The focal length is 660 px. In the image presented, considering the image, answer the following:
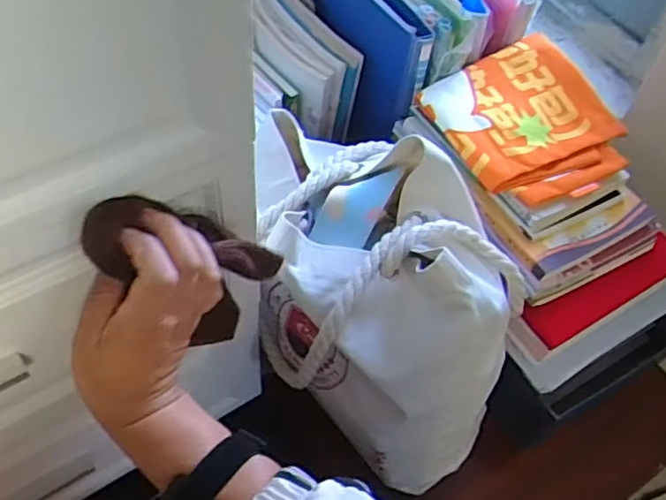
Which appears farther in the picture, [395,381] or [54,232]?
[395,381]

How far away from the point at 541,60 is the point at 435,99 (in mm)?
168

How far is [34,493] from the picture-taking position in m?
0.603

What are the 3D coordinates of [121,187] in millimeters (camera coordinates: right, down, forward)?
(-125, -37, 392)

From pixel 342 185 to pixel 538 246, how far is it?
0.223 meters

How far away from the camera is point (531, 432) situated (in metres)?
0.727

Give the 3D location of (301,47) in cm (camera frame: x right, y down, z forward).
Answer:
(-3.6, -23.4, 76.7)

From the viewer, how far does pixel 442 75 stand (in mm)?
747

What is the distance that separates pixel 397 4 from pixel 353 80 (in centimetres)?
9.8

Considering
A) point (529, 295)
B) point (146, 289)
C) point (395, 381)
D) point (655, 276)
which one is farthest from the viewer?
point (655, 276)

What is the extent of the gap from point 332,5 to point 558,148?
1.057ft

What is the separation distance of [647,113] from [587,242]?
50.2cm

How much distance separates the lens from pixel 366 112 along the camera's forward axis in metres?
0.831

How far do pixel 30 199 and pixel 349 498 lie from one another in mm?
244

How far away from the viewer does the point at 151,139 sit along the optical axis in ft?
1.245

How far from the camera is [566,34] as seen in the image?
3.353 ft

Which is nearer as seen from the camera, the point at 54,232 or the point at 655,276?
the point at 54,232

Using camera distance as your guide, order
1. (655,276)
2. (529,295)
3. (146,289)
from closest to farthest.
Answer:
(146,289), (529,295), (655,276)

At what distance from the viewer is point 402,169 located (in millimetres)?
645

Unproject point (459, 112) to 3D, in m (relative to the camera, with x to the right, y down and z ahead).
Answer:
(0.137, -0.148, 0.716)

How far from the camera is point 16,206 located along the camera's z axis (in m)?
0.362

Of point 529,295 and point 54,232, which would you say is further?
point 529,295

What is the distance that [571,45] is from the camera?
40.06 inches
